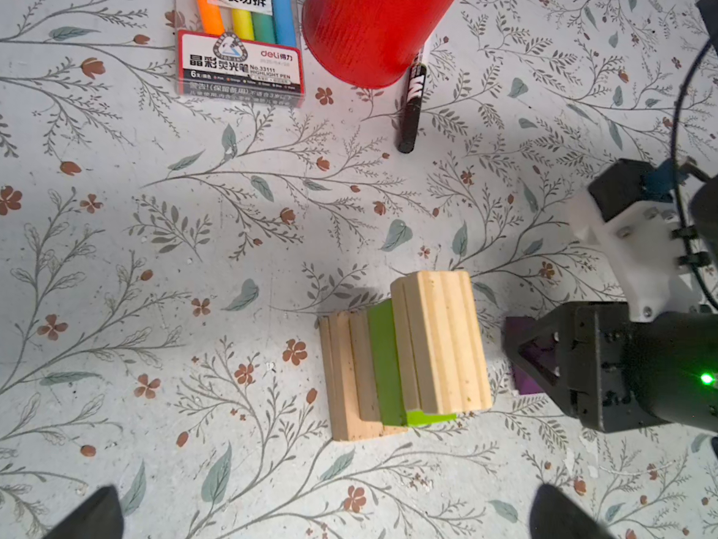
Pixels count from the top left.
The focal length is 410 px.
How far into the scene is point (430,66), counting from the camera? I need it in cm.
40.5

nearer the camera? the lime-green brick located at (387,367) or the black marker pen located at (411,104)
lime-green brick

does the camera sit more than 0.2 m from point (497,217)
Yes

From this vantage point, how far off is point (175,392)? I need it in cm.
24.3

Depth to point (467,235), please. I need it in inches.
14.4

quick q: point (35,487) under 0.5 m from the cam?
Yes

